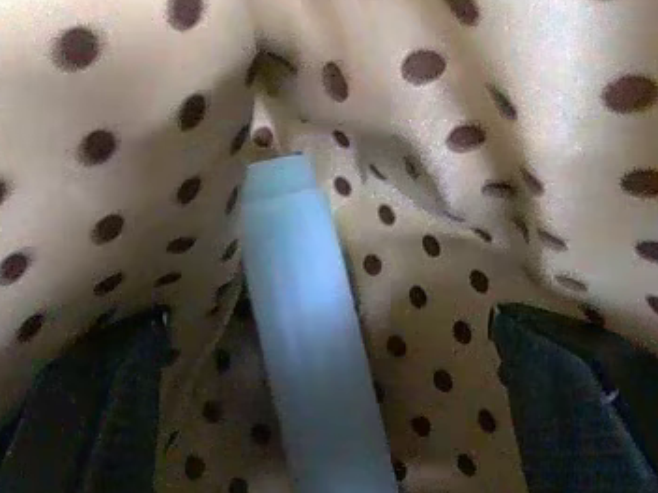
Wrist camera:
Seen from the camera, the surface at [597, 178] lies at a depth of 0.075 m.
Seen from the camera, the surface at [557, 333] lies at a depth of 0.089 m.
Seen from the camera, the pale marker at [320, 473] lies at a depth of 0.117 m.
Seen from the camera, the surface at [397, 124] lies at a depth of 0.088 m.
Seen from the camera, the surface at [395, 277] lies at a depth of 0.124 m.
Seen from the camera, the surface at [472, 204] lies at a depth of 0.093 m.
